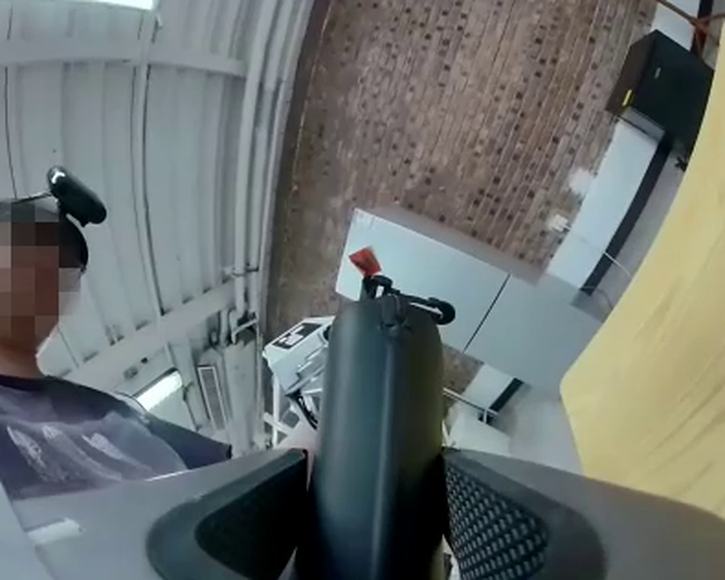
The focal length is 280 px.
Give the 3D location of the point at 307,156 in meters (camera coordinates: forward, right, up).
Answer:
(2.060, -0.430, 1.036)

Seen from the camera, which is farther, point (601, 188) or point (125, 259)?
point (125, 259)

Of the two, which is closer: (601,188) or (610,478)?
(610,478)

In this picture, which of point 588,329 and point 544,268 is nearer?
point 588,329

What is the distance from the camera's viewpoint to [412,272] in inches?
55.93

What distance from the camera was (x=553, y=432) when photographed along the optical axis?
1.254 metres

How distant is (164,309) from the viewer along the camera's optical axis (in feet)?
6.788

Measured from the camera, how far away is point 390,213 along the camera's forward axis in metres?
1.551

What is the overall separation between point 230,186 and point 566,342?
8.763 feet

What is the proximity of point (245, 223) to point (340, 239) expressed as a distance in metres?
0.754

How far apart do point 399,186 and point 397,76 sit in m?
0.736

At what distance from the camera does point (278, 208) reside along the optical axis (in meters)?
2.351

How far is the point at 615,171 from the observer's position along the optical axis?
4.024 ft

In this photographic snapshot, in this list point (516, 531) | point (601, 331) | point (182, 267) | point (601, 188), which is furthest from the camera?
point (182, 267)

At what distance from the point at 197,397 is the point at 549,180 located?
3786mm

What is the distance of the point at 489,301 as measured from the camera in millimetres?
1309

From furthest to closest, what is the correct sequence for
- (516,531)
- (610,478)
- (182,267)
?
(182,267) > (610,478) > (516,531)

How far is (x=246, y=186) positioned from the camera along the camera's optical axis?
75.70 inches

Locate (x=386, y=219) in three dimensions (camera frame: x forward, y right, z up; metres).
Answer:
(1.400, 0.120, 0.361)

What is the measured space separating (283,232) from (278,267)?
1.186ft

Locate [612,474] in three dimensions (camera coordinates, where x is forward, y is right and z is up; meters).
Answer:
(0.161, 0.220, -0.159)

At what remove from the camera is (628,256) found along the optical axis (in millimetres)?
1235

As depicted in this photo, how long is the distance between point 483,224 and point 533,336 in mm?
812
